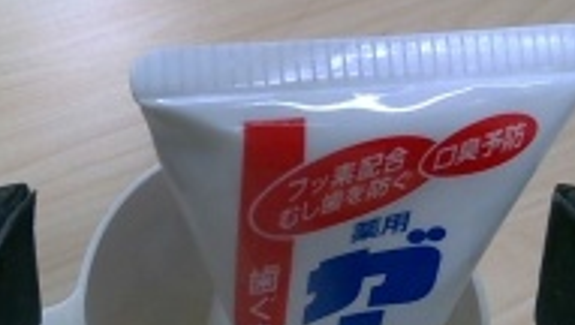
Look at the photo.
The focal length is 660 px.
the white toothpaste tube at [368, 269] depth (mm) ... 77
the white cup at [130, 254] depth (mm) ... 120
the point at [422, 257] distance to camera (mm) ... 78
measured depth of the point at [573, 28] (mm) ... 74
